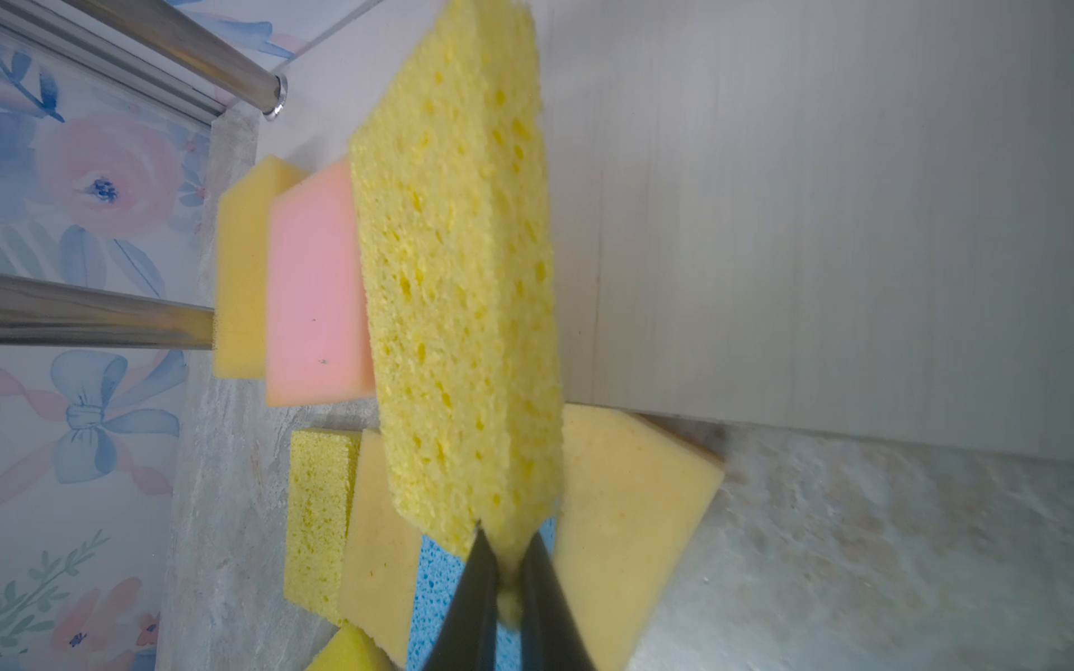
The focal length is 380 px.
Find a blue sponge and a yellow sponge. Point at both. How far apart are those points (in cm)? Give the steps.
Blue sponge: at (442, 567), depth ≈ 19.7 cm
Yellow sponge: at (273, 175), depth ≈ 21.0 cm
Difference in the image plane ≈ 21.9 cm
Depth difference = 21.0 − 19.7 = 1.3 cm
Straight-line distance = √(difference in the image plane² + depth difference²) = √(21.9² + 1.3²) = 21.9 cm
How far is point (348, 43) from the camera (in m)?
0.228
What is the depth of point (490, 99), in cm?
6.8
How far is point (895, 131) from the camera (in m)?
0.094
